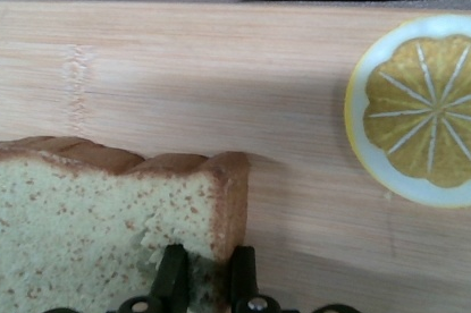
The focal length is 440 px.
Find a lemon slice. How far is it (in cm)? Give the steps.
Location: (450, 107)
Edge pixels: (450, 15), (450, 205)
Size in pixels = 205 - 15 = 190 px
Actual size ≈ 5.8 cm
Depth = focal length × actual size / size in pixels = 440 × 5.8 / 190 = 13.4 cm
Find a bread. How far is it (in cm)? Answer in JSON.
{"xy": [41, 223], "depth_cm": 16.9}
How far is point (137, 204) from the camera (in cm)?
15.4
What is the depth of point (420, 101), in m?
0.13
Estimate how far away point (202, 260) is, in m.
0.15
